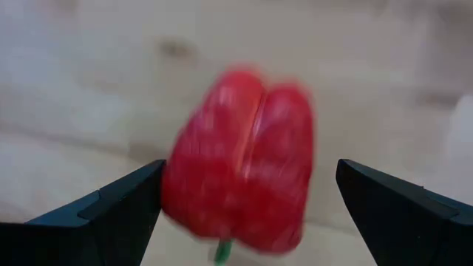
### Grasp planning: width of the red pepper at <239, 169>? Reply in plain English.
The red pepper at <239, 169> is approximately 5.8 centimetres in width.

